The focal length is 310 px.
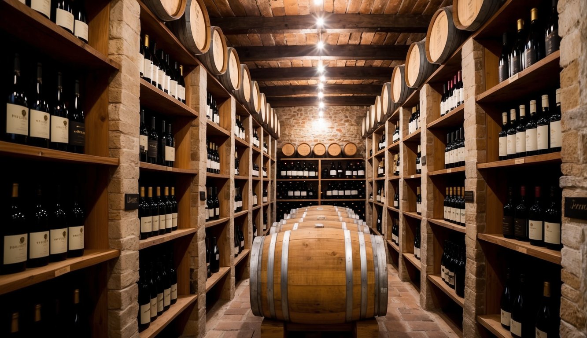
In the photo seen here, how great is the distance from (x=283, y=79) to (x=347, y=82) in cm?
161

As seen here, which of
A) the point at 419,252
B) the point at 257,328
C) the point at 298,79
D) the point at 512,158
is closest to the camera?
the point at 512,158

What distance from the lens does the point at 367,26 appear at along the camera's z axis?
13.7 feet

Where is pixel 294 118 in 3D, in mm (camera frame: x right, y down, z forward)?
(24, -1393, 8461)

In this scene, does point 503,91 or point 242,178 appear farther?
point 242,178

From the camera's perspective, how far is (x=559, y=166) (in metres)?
2.15

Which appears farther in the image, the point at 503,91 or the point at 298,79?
the point at 298,79

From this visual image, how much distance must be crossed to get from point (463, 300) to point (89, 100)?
3.19m

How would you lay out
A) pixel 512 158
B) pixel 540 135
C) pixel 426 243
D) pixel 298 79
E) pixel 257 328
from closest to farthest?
pixel 540 135, pixel 512 158, pixel 257 328, pixel 426 243, pixel 298 79

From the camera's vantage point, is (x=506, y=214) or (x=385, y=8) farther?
(x=385, y=8)

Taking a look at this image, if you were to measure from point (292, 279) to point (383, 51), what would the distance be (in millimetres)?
4322

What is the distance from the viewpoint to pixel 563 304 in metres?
1.47

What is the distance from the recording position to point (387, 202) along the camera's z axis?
5.51 meters

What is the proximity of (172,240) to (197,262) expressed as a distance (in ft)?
1.05

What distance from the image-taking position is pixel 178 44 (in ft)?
8.04

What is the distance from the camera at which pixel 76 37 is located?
155 cm

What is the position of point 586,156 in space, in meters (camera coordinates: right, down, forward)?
(1.28, -0.05, 1.34)

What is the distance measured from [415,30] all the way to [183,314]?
14.7ft

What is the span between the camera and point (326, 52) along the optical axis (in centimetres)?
504

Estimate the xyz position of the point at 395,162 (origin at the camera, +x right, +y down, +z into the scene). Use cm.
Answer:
(180, -11, 540)

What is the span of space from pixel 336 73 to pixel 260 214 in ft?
10.4

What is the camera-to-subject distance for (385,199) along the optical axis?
5758mm

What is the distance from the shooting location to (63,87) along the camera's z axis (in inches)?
68.9
